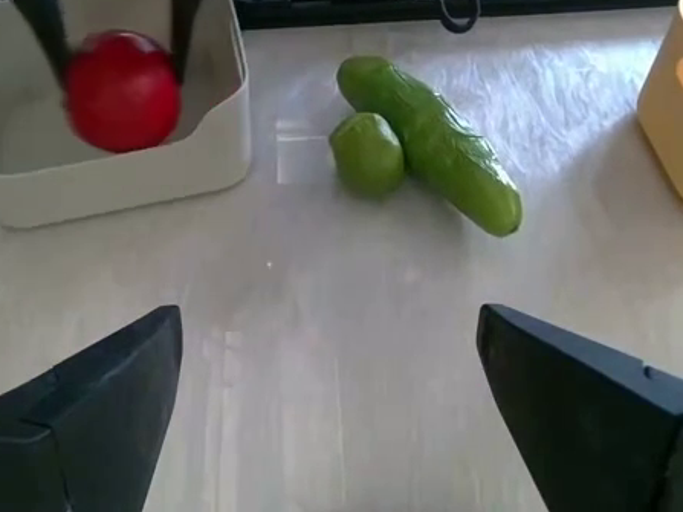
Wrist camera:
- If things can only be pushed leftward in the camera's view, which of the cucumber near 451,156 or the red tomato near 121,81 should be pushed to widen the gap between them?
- the red tomato
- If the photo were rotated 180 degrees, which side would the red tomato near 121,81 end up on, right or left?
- right
